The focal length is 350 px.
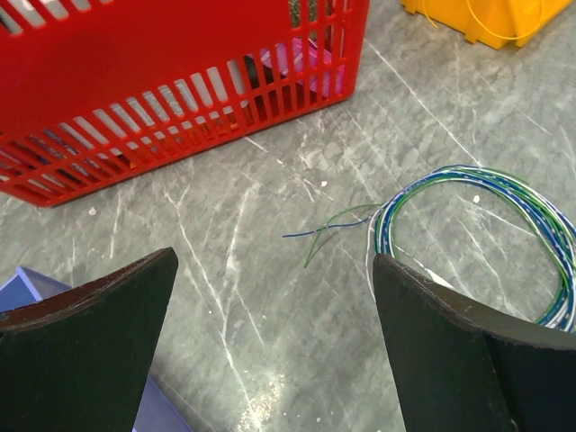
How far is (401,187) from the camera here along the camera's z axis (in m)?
0.342

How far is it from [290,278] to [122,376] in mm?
220

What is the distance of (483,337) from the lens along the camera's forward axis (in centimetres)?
6.7

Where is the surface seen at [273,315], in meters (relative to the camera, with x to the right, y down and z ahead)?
(-0.012, 0.084, 0.306)

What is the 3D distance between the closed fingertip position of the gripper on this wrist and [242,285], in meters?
0.182

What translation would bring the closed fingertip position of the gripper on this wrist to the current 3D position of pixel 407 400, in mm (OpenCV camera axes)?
(43, 38, -42)

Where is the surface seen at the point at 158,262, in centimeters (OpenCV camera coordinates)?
(-4.8, 1.7, 13.2)

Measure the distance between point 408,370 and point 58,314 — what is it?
0.315 ft

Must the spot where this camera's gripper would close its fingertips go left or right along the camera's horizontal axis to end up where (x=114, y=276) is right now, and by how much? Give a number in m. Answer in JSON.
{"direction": "left", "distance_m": 0.048}

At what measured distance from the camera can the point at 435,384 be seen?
87 mm

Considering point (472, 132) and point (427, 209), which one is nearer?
point (427, 209)

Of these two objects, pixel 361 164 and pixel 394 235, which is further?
pixel 361 164

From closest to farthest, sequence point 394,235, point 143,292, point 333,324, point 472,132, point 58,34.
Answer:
1. point 143,292
2. point 58,34
3. point 333,324
4. point 394,235
5. point 472,132

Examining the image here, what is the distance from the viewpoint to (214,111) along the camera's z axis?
34.4 cm

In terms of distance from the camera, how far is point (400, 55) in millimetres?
422

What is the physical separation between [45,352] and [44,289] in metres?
0.258

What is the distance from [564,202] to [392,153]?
15.6cm

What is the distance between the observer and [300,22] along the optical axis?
29.1cm

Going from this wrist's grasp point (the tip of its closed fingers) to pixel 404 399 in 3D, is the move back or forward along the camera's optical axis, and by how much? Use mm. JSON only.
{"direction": "back", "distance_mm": 39}

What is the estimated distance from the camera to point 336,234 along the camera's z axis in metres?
0.330

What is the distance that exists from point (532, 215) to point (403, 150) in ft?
0.421

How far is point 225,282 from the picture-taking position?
12.86 inches

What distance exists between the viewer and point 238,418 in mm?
273

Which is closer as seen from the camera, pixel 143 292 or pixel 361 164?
pixel 143 292

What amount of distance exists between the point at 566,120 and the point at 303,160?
0.863 ft

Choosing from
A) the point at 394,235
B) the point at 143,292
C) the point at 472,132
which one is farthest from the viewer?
the point at 472,132

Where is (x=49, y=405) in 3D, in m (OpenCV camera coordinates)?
(-0.050, 0.040, 0.074)
